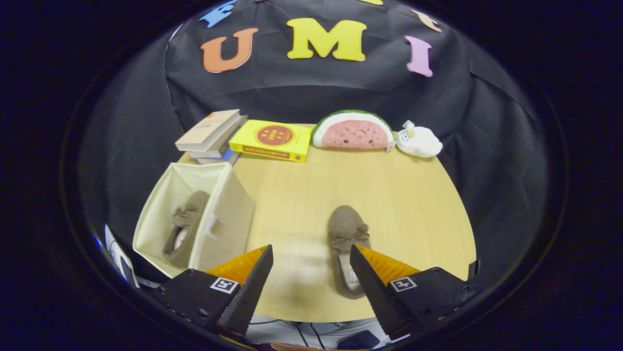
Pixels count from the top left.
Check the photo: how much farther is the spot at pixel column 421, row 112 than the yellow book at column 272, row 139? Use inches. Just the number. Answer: 7.1
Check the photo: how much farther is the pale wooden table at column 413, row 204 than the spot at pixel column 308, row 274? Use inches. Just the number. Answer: 5.3
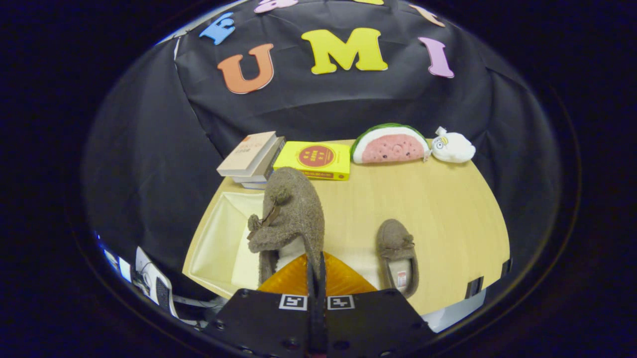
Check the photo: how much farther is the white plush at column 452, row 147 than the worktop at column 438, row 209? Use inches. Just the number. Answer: 2.3
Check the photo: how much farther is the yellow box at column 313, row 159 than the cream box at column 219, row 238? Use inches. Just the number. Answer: 9.7
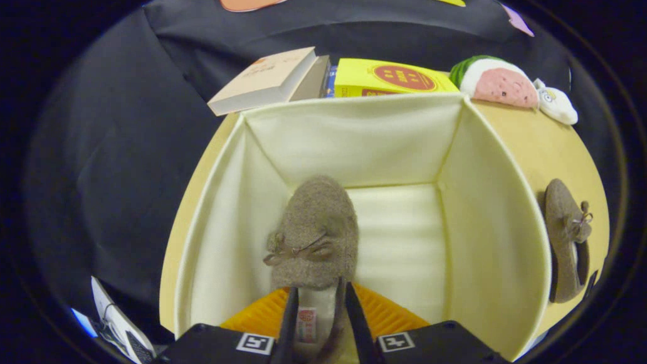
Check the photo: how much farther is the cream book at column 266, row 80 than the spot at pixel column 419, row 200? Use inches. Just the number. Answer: 3.2
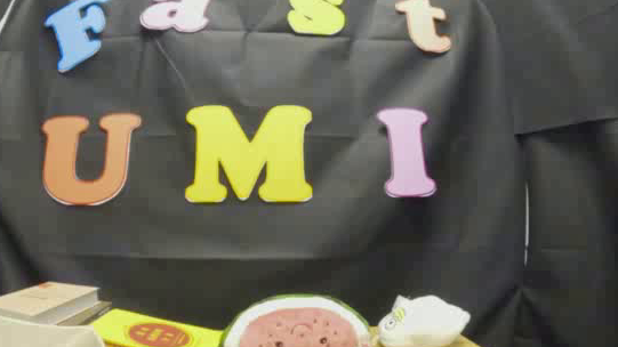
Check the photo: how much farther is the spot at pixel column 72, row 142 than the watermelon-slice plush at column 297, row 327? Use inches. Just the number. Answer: 13.1
